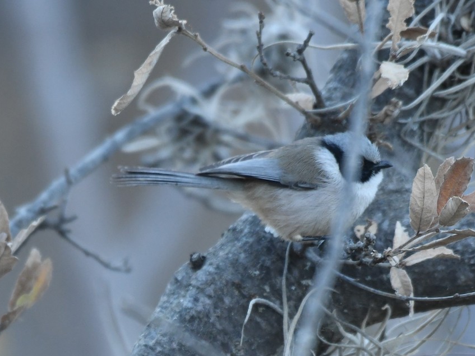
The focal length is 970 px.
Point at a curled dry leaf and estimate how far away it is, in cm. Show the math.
Position in the image: (141, 75)
Opposite edges: (114, 114), (173, 29)
Size in pixels = sqrt((173 - 114)^2 + (114 - 29)^2) = 103 px
Real size: about 3.5 cm
Distance = focal length * real size / size in pixels = 970 * 3.5 / 103 = 33.0 cm
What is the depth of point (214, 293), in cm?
35.6
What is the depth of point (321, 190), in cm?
41.8
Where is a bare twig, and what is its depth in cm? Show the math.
Position in the image: (248, 73)
Opposite edges: (179, 27), (318, 121)
Size in pixels = sqrt((318 - 179)^2 + (121 - 27)^2) = 168 px
Real size: about 6.0 cm
Distance = focal length * real size / size in pixels = 970 * 6.0 / 168 = 34.6 cm
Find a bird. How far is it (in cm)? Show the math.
Position in the image: (285, 182)
Opposite edges: (114, 182), (381, 180)
Size in pixels = sqrt((381 - 114)^2 + (182 - 180)^2) = 267 px
Real size: about 11.4 cm
Distance = focal length * real size / size in pixels = 970 * 11.4 / 267 = 41.4 cm
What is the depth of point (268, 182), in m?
0.418
